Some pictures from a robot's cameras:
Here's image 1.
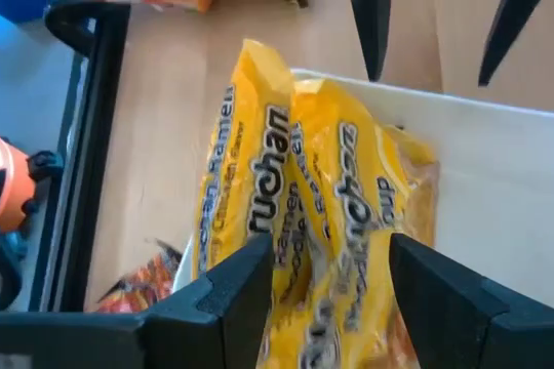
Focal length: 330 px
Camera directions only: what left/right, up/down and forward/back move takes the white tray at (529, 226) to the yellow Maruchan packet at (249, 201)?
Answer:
left: 5.9in / up: 0.7in / back: 2.7in
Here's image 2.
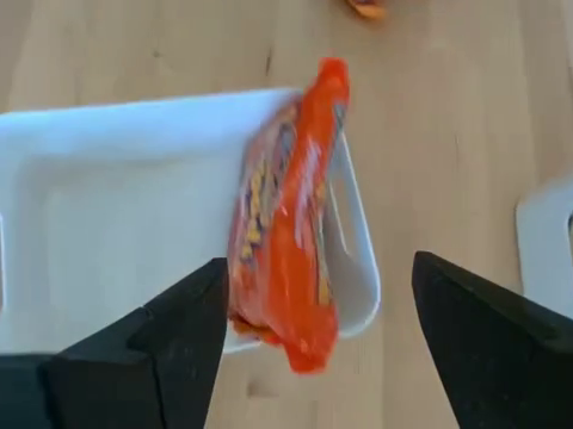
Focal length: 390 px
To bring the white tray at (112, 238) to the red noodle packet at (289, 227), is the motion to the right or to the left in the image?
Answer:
right
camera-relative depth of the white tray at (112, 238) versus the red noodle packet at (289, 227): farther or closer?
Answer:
farther
